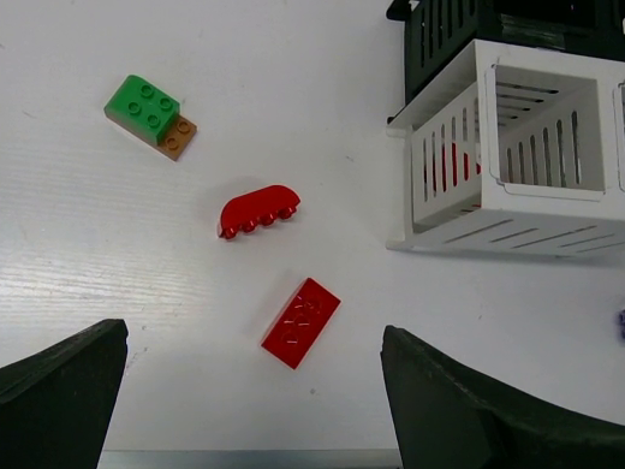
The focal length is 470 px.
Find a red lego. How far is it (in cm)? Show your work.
Position in the image: (311, 307)
Edges: (277, 357), (324, 288)
Size in the image = √((324 - 277)² + (357 - 288)²) = 83 px
Real size ≈ 6.2 cm
Distance from the camera = focal length · real size / size in the image = 470 · 6.2 / 83 = 35.1 cm
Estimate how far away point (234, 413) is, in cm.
35.8
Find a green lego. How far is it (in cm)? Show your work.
Position in the image: (141, 108)
Edges: (117, 92), (168, 126)
Size in the image = √((168 - 117)² + (126 - 92)²) = 61 px
Real size ≈ 4.4 cm
Distance from the camera = focal length · real size / size in the image = 470 · 4.4 / 61 = 33.9 cm
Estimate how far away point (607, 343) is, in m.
0.429
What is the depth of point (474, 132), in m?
0.292
